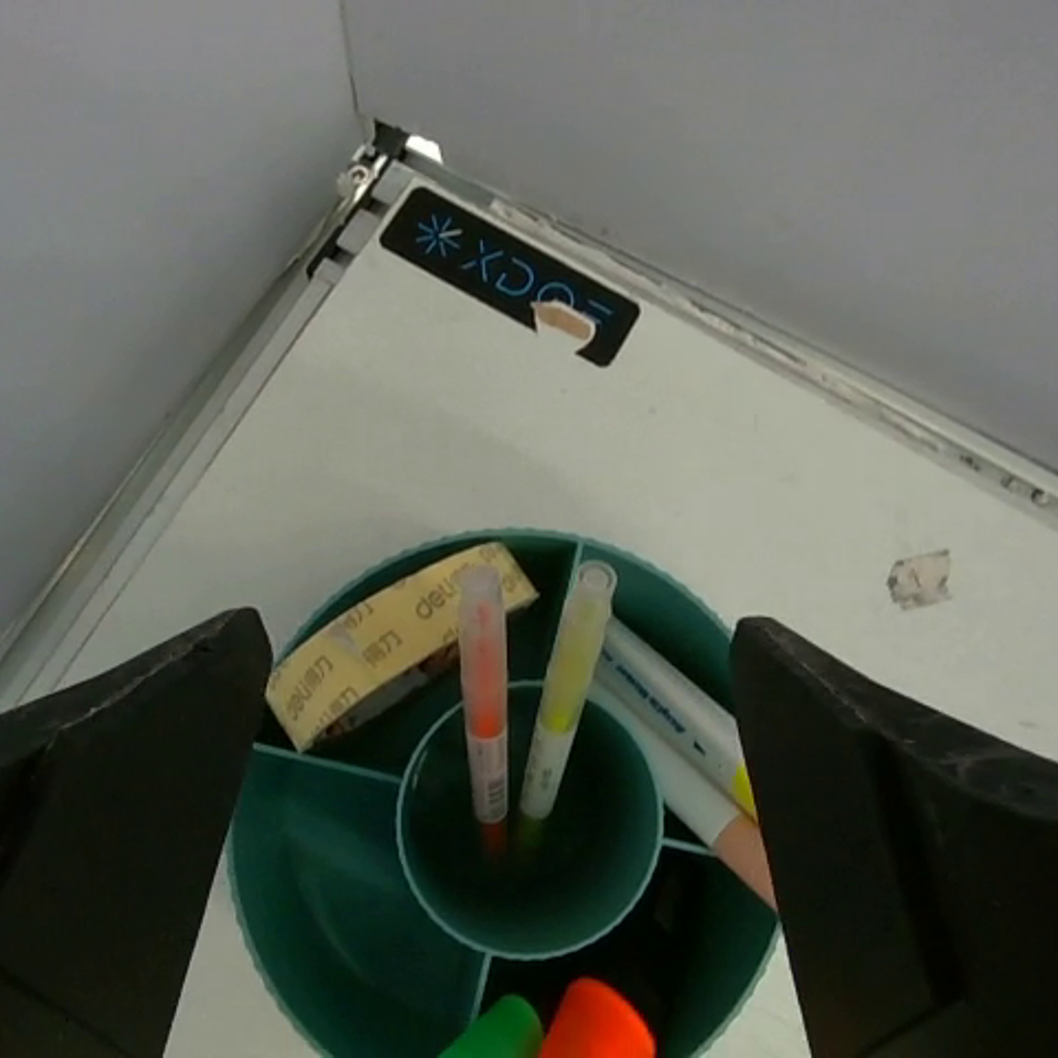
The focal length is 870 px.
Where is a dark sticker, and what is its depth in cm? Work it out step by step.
Position in the image: (486, 263)
Edge pixels: (396, 213), (624, 339)
Span in the image = √((624 - 396)² + (339 - 213)²) = 260 px
Actual span ≈ 11.0 cm
Distance from the camera = focal length × actual span / span in the image = 870 × 11.0 / 260 = 36.8 cm
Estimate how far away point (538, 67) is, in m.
0.315
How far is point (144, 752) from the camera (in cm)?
10.7
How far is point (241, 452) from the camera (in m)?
0.335
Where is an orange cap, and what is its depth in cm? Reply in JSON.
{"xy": [589, 1008], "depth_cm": 20.7}
